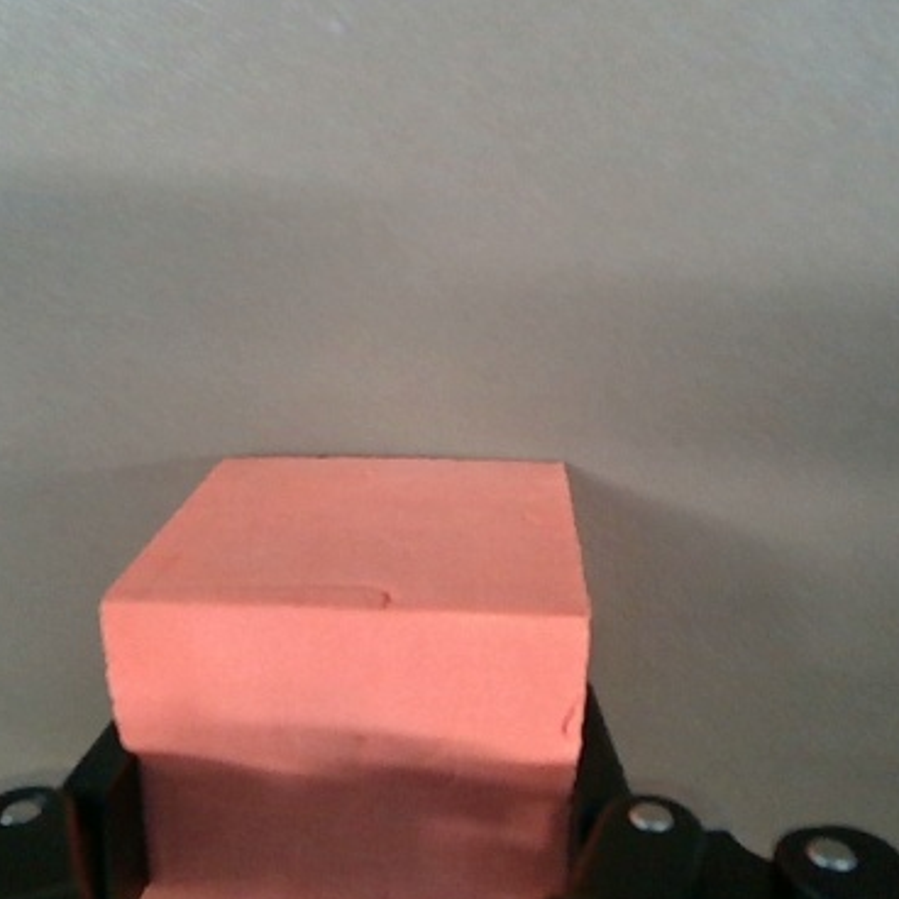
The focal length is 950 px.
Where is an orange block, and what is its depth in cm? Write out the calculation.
Location: (345, 641)
Edges: (116, 714), (580, 714)
Apparent size = 580 − 116 = 464 px
Real size ≈ 5.9 cm
Distance from the camera = focal length × real size / apparent size = 950 × 5.9 / 464 = 12.1 cm
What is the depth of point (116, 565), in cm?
18.0
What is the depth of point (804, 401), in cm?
16.0
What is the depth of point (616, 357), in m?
0.16
